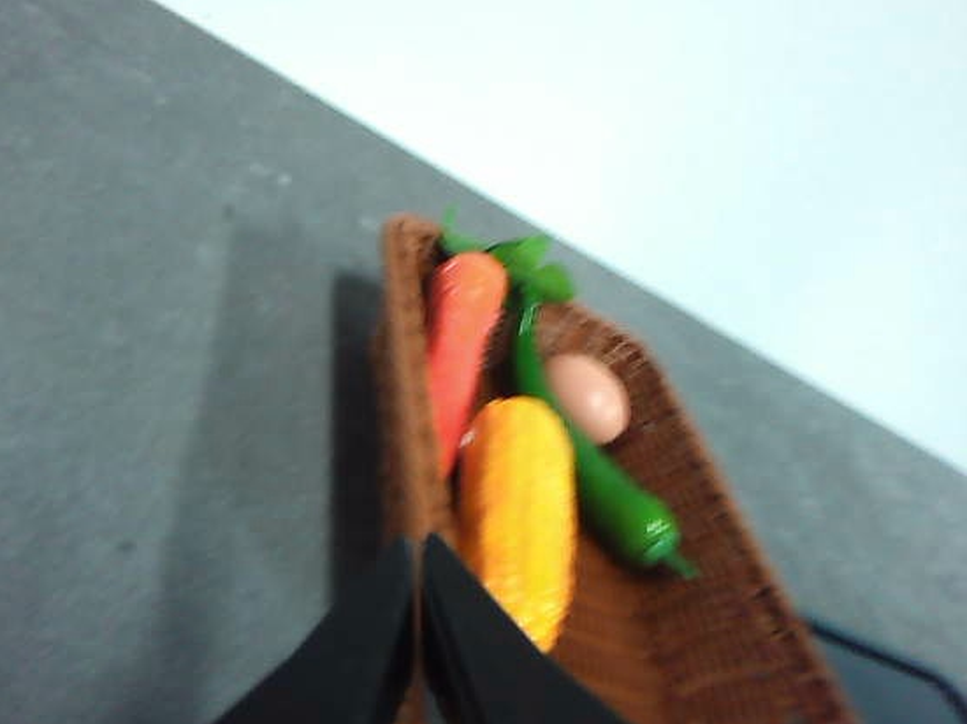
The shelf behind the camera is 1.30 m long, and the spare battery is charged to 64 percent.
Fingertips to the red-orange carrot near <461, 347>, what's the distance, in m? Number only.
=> 0.27
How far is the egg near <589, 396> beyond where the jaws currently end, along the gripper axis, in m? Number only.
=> 0.31
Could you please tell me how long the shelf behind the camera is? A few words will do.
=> 1.30 m long
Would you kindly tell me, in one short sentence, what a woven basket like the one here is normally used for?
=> It is normally used for holding or carrying things.
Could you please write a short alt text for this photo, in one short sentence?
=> A brown woven basket holding colourful food items sits on a grey surface.
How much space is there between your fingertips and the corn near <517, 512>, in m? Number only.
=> 0.18
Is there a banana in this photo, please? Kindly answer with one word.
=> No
